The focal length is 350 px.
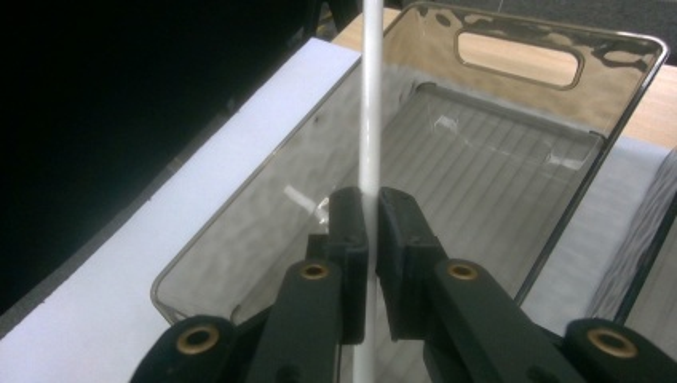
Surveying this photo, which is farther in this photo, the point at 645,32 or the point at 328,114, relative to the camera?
the point at 645,32

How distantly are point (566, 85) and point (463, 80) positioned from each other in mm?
76

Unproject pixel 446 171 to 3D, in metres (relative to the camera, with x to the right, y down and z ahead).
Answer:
(0.080, -0.015, 0.256)

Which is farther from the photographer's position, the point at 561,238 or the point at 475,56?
the point at 475,56

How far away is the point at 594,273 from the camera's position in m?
0.20

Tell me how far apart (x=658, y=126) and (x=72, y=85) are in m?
0.45

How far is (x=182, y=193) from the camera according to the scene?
1.067ft

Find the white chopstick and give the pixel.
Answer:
(369, 118)

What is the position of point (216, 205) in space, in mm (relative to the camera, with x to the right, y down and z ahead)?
(-108, 12, 307)

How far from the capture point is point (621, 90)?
205 mm

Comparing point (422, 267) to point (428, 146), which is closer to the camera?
point (422, 267)

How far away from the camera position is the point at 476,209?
0.23 meters

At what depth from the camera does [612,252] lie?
198mm

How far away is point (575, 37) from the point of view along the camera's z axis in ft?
0.66

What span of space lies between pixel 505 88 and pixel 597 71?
6.4 cm

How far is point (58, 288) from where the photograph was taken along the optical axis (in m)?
0.31

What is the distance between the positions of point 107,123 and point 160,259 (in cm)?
15.0

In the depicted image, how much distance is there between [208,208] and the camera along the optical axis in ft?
1.01
